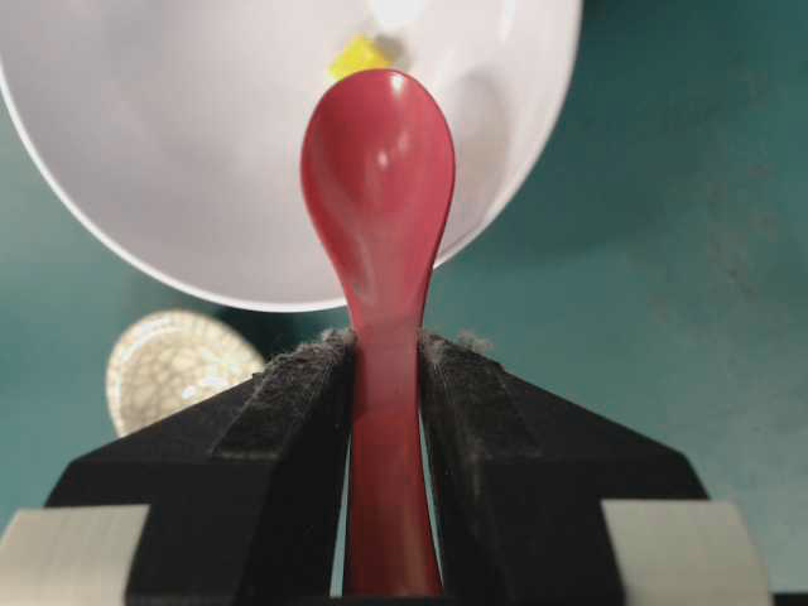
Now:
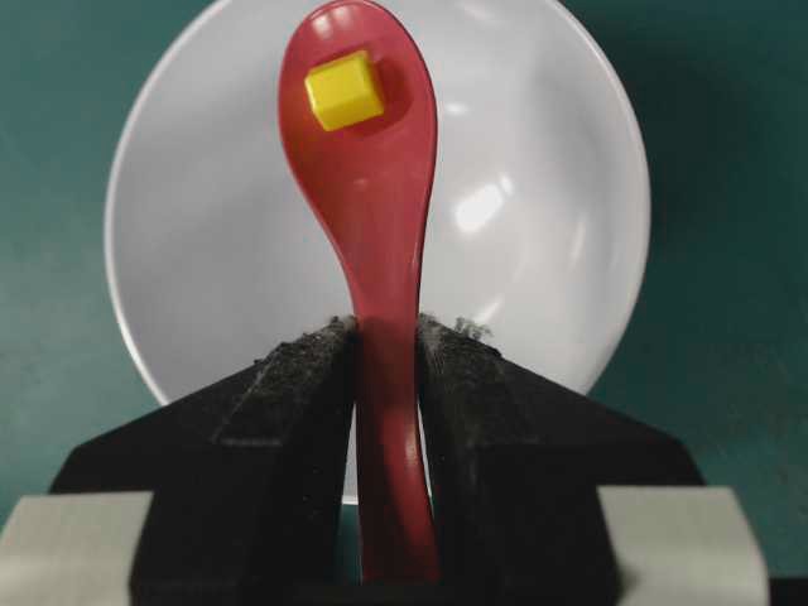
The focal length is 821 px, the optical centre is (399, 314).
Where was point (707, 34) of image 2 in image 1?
out of view
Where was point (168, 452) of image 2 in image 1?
on the gripper
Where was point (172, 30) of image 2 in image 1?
out of view
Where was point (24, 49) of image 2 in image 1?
out of view
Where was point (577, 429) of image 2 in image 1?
on the gripper
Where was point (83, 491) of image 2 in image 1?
on the gripper
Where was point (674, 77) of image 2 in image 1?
out of view
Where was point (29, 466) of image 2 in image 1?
out of view
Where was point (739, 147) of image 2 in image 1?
out of view
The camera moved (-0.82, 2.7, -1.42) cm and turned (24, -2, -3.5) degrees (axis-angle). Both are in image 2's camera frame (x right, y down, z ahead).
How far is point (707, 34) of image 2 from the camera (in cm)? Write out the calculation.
Same point in image 1: out of view, so can't triangulate
Depth by eye ≈ 26.9 cm
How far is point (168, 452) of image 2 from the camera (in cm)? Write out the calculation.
Same point in image 1: it moves with the camera, so can't triangulate
Depth by eye ≈ 8.4 cm
